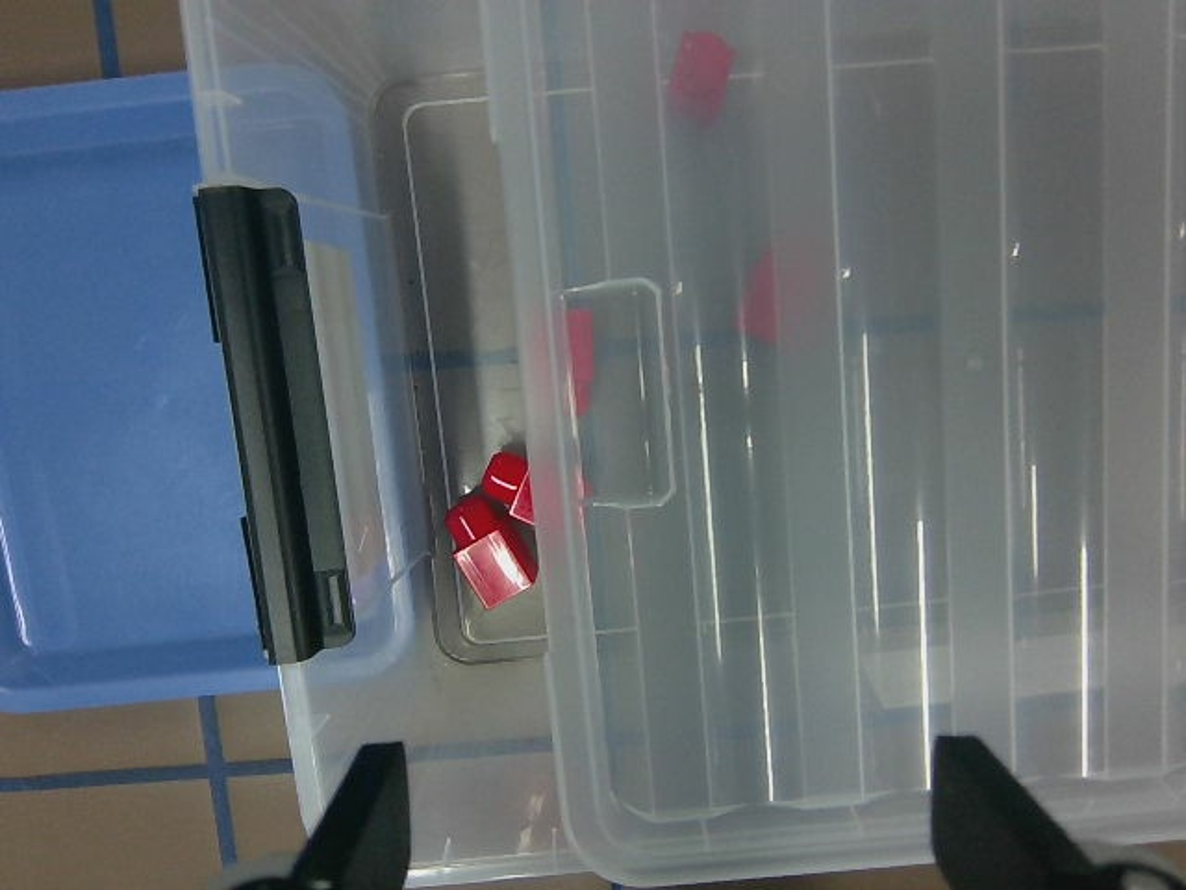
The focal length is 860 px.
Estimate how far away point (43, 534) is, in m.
0.499
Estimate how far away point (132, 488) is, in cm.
49.6
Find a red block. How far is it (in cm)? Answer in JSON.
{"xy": [492, 555], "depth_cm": 46.9}
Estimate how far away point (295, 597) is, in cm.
32.5
